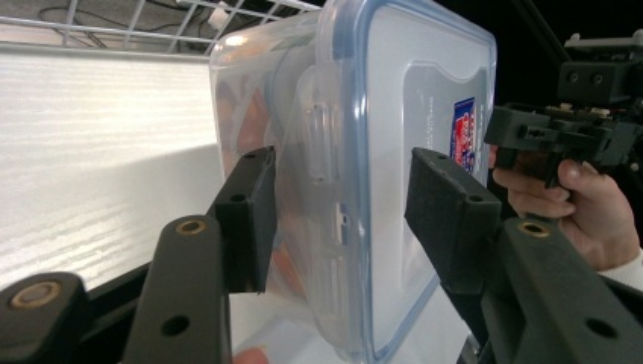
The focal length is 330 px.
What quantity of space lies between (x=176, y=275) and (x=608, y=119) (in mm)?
296

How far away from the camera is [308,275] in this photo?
0.444ft

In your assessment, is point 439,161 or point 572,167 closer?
point 439,161

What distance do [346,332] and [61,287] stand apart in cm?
9.9

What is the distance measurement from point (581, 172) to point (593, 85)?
0.069 m

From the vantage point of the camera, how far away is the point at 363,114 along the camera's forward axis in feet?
0.322

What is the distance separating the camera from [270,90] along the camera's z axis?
127 mm

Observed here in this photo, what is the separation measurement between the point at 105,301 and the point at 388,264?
0.358ft

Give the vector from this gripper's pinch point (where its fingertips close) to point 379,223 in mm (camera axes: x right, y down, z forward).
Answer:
(13, 9, 16)

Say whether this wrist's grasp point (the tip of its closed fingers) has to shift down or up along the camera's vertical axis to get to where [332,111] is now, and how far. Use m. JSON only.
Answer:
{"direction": "up", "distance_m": 0.029}

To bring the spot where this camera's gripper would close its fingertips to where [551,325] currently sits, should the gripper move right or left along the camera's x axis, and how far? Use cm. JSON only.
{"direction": "right", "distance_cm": 2.6}

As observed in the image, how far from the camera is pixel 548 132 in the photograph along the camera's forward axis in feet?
0.709

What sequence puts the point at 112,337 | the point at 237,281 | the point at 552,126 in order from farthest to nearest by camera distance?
the point at 552,126 > the point at 237,281 > the point at 112,337

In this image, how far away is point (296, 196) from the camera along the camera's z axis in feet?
0.418

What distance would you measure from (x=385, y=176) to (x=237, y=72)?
3.08 inches

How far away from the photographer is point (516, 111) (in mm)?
205

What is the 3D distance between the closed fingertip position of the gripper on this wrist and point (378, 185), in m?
0.016

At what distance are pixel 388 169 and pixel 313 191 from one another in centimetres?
3.3

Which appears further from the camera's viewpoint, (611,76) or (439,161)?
(611,76)

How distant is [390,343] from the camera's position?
159mm

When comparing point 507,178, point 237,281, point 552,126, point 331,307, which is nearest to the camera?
point 237,281

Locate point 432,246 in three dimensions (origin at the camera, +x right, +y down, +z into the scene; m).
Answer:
(0.033, 0.019, 0.096)

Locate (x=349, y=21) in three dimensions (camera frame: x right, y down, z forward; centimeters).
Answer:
(0.8, -4.5, 9.2)

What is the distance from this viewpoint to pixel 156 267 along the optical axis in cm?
6.4

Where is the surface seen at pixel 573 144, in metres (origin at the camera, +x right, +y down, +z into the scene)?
(0.174, -0.026, 0.225)

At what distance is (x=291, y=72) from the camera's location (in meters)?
0.114

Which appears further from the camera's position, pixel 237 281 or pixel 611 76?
pixel 611 76
